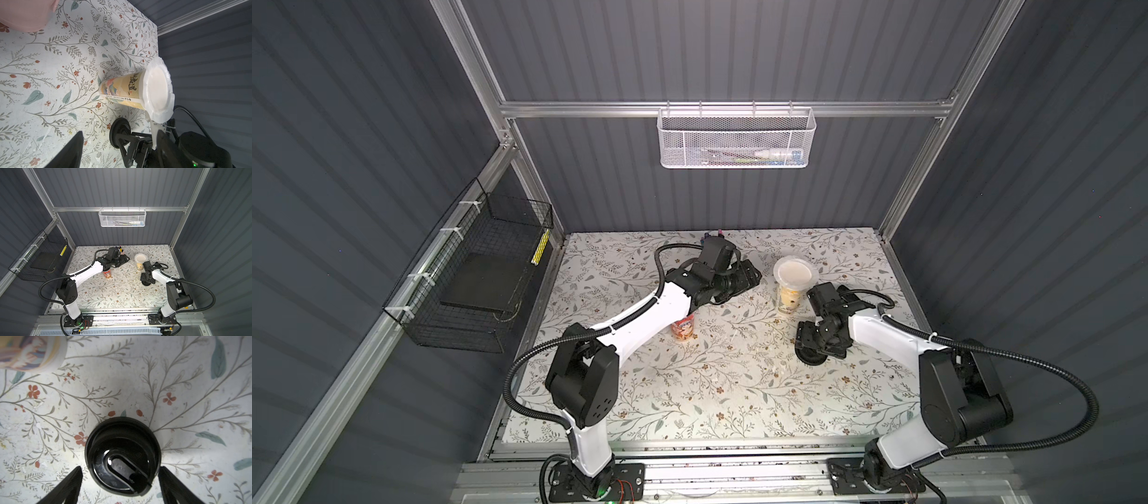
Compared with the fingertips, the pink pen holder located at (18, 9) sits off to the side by 5.6 in to the left.
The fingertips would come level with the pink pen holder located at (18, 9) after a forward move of 4.1 in.
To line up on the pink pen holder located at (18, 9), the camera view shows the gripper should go up.
